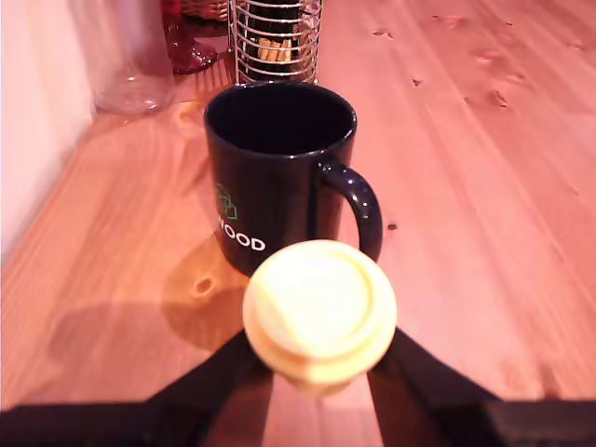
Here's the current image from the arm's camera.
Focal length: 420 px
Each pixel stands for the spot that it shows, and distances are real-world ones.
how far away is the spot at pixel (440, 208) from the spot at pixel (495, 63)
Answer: 12.6 in.
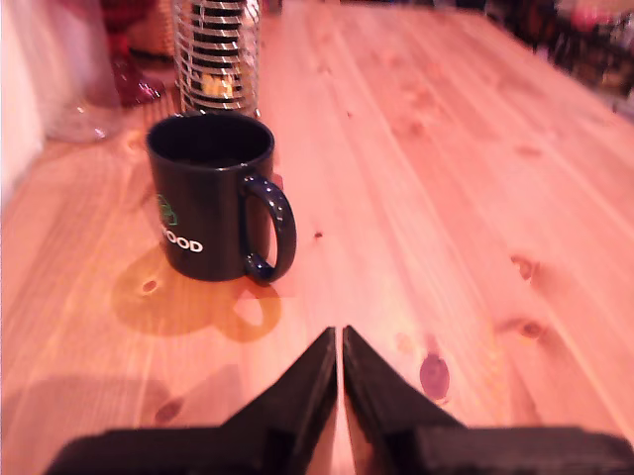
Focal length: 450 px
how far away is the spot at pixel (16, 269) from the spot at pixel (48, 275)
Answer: 1.0 in.
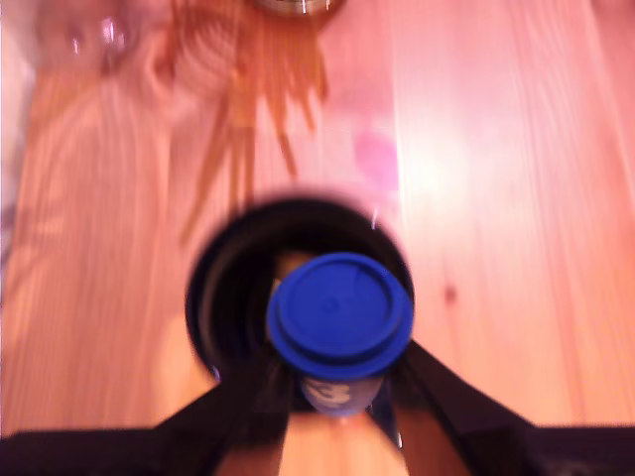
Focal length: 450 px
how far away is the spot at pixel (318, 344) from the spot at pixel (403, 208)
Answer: 7.2 in.
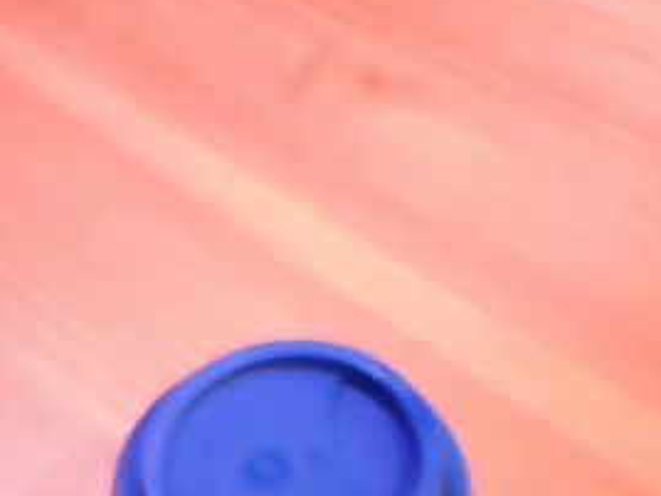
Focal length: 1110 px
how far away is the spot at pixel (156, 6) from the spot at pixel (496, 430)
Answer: 4.9 in.
